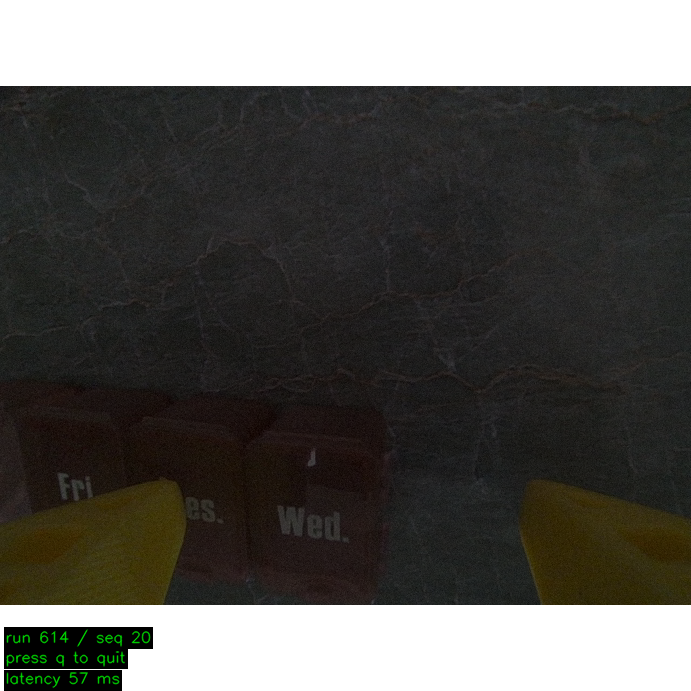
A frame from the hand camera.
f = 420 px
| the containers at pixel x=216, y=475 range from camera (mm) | 90 |
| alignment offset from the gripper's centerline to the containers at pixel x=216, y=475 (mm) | left: 29; up: 8 |
